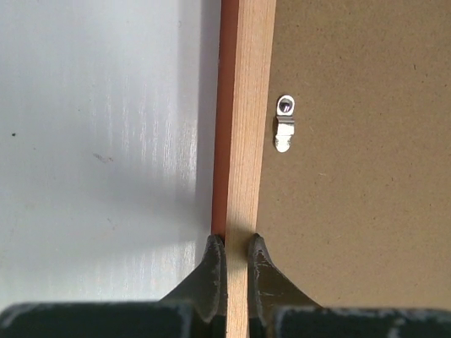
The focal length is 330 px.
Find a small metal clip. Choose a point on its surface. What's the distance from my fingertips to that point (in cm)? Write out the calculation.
Where the fingertips would meet: pixel (240, 244), depth ≈ 14.9 cm
Small metal clip: pixel (285, 103), depth ≈ 15.3 cm
Forward = object depth - fingertip depth = 15.3 - 14.9 = 0.4 cm
Right of the fingertips ≈ 2.1 cm
Down from the fingertips ≈ -6.5 cm
Total distance = √(forward² + right² + down²) = √(0.4² + 2.1² + (-6.5)²) = 6.8 cm
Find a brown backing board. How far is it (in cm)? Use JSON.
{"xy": [385, 206], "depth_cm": 20.0}
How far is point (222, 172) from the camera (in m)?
0.14
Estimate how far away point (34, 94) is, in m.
0.11
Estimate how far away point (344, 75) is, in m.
0.16
